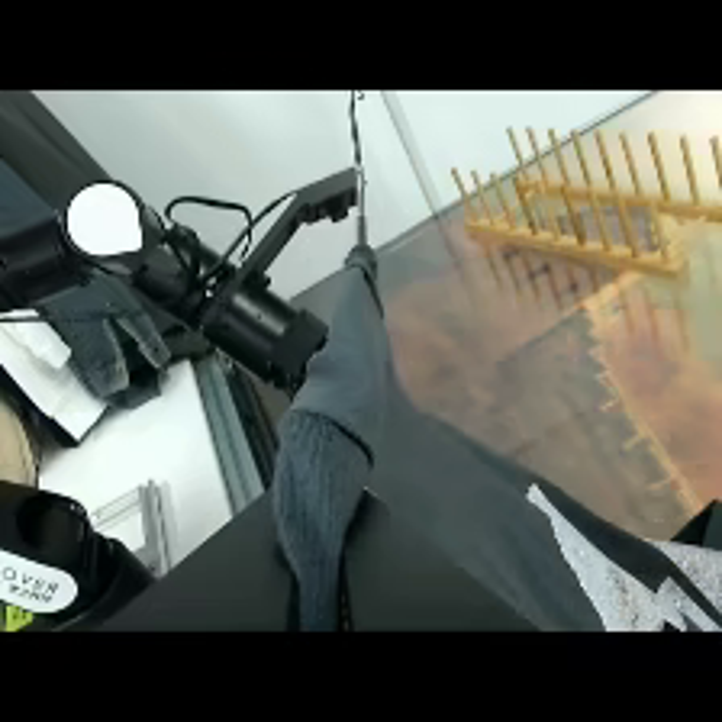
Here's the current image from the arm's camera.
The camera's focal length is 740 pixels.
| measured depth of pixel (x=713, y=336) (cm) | 69.7 |
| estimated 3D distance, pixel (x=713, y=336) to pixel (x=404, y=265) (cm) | 49.2 |
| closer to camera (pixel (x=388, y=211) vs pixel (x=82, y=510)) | pixel (x=82, y=510) |
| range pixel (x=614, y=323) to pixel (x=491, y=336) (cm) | 13.8 |
